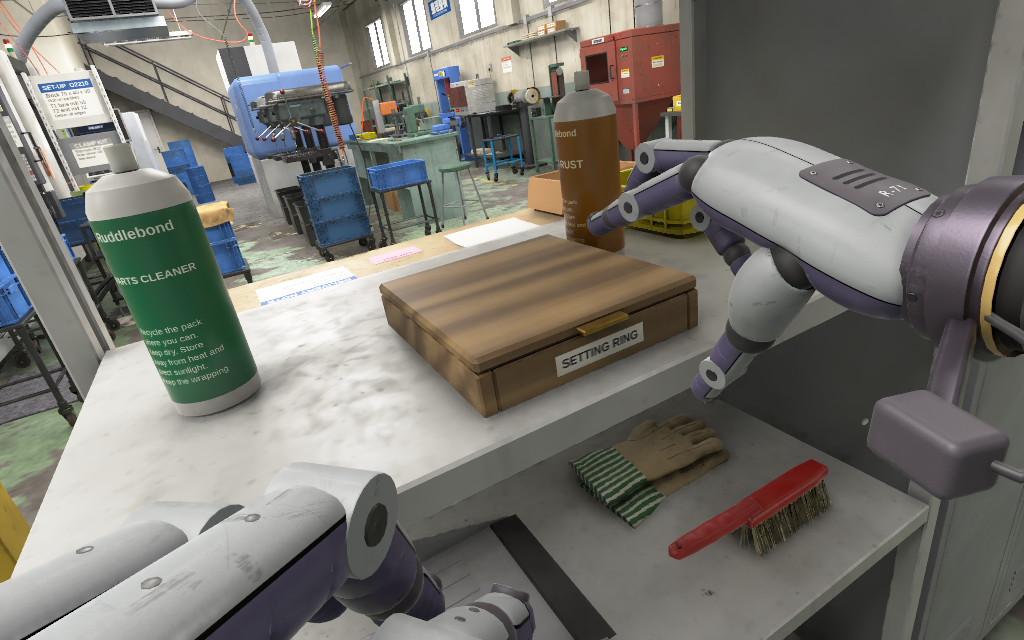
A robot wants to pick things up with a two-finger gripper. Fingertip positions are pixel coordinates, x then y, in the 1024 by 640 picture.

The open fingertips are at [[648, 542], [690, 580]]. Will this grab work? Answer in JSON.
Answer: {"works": false, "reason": "off_balance"}

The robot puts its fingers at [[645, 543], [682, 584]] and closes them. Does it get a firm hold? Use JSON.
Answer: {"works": false, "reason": "off_balance"}

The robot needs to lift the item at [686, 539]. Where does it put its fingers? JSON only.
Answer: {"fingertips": [[734, 501], [776, 536]]}

